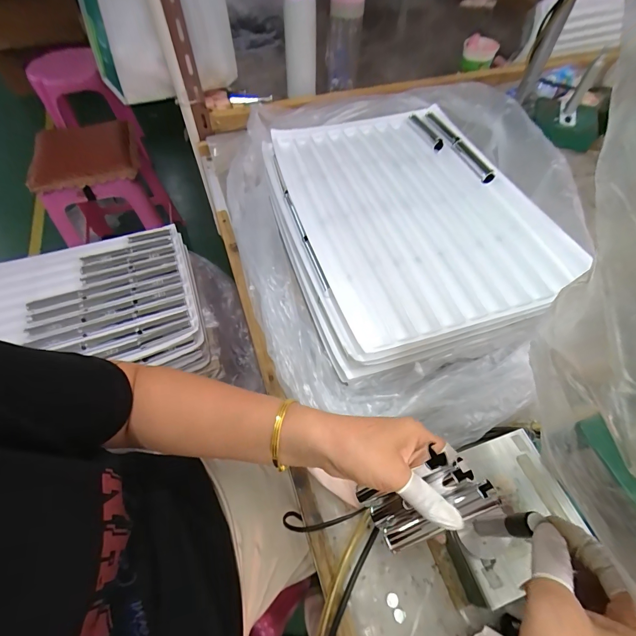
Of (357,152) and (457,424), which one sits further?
(357,152)

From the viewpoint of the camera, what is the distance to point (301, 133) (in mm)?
572

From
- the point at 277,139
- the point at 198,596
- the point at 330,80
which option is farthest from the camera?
the point at 330,80

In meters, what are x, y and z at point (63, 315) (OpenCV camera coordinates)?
(-0.467, -0.005, 0.621)

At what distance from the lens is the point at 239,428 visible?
0.289m

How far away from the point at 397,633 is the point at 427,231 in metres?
0.434

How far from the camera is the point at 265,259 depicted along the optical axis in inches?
18.68

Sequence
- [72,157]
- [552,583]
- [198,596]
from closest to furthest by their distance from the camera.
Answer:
[552,583] < [198,596] < [72,157]

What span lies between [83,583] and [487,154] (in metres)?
0.701

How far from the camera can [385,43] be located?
0.994m

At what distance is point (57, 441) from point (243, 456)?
0.450 ft

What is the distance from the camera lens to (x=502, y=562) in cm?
30.5

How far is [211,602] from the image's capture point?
32.2 centimetres

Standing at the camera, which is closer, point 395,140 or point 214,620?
point 214,620

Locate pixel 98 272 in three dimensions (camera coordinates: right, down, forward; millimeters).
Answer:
(-441, -91, 679)

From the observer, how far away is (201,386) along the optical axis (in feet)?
1.056

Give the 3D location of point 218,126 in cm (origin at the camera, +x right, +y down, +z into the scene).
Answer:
(-22.1, -42.7, 75.3)

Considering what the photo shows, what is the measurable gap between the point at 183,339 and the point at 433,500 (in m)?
0.494

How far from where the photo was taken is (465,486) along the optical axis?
0.250 metres

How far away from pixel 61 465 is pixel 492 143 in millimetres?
679

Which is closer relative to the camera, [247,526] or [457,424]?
[457,424]

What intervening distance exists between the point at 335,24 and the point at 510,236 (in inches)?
22.93

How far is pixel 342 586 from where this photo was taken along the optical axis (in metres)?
0.312
